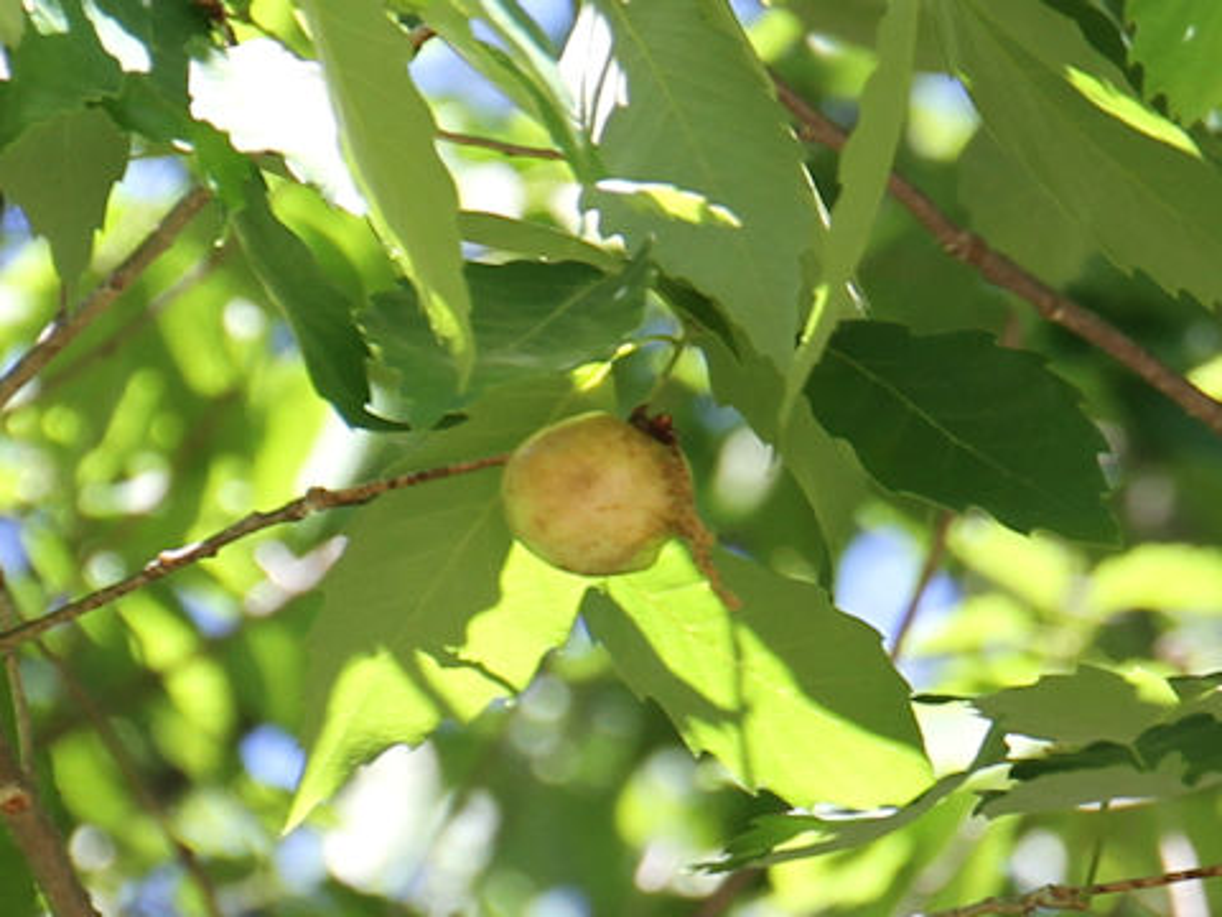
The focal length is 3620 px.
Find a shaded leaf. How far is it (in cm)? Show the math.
Location: (765, 681)
Endpoints: (607, 584), (927, 780)
Span in the image = sqrt((927 - 607)^2 + (780 - 584)^2) = 375 px
Actual span: about 6.1 cm
Distance from the camera = focal length * actual span / span in the image = 3620 * 6.1 / 375 = 58.9 cm
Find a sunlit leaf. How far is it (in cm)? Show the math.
Location: (431, 604)
Endpoints: (294, 824), (558, 390)
Span in the image = sqrt((558 - 294)^2 + (824 - 390)^2) = 508 px
Actual span: about 8.1 cm
Distance from the camera = focal length * actual span / span in the image = 3620 * 8.1 / 508 = 57.7 cm
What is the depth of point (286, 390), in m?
0.85
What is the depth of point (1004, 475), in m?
0.58
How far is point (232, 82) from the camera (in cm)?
55.0
